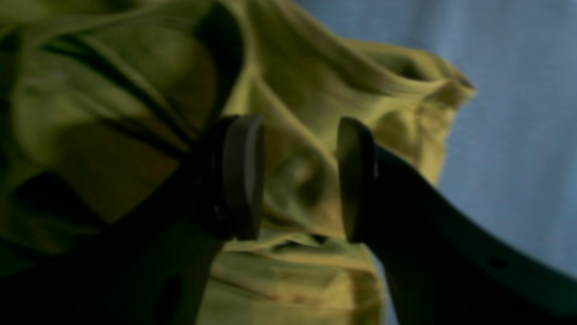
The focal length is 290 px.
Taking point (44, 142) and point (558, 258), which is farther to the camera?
point (558, 258)

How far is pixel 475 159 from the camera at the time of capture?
0.682ft

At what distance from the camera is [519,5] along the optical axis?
0.685 feet

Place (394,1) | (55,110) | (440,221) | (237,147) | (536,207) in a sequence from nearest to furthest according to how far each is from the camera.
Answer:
(440,221) < (237,147) < (55,110) < (394,1) < (536,207)

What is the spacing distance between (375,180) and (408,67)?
86 millimetres

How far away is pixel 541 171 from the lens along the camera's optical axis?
22.6 centimetres

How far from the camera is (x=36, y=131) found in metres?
0.121

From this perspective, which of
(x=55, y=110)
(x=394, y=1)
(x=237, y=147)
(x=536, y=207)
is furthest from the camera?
(x=536, y=207)

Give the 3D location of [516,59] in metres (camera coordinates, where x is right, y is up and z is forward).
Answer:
(0.173, 0.078, 0.211)

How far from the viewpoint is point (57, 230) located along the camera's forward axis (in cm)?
12.2

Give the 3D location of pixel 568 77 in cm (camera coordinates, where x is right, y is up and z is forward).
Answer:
(23.2, 7.0, 22.8)

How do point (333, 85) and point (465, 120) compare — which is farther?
point (465, 120)

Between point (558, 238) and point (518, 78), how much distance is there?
140mm

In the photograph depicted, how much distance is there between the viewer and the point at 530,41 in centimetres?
21.4

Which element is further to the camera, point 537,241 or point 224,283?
point 537,241

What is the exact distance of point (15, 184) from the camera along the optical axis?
0.128m

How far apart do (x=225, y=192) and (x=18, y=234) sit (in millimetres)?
115

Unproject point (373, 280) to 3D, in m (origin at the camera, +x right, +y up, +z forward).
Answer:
(0.047, -0.065, 0.162)

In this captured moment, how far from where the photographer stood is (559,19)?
0.221 meters

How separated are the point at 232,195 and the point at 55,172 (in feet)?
0.296

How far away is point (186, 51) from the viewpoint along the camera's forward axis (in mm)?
128

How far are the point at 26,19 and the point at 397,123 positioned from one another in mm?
172

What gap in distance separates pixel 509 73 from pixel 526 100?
0.027 meters
